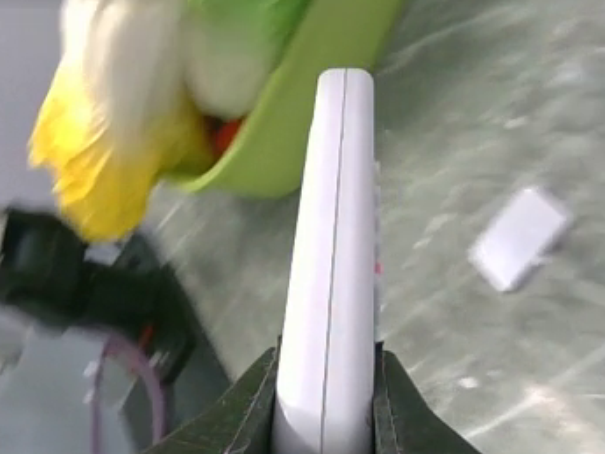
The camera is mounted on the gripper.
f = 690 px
measured depth of the spot at pixel <528, 361> = 0.313 metres
point-to-point distance the spot at pixel <174, 78>–the spot at pixel <444, 106> = 0.171 metres
the spot at pixel <444, 106> z-depth = 0.421 metres
the spot at pixel <588, 442> depth estimate = 0.277 metres
which nearer the spot at pixel <283, 260> vs the spot at pixel <163, 219> = The spot at pixel <283, 260>
depth offset the spot at pixel <7, 165> relative to the spot at pixel <174, 78> = 0.386 metres
